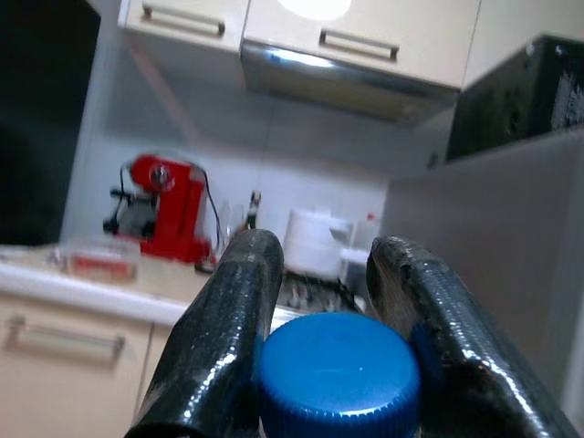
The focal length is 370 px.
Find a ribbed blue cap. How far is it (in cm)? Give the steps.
Pixel: (338, 374)
Edges: (260, 375), (418, 375)
Size in pixels = 418 - 260 = 158 px
Real size ~ 2.6 cm
Distance = focal length * real size / size in pixels = 370 * 2.6 / 158 = 6.1 cm
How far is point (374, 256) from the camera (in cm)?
9.7
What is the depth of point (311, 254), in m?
1.00
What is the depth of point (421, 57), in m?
0.96
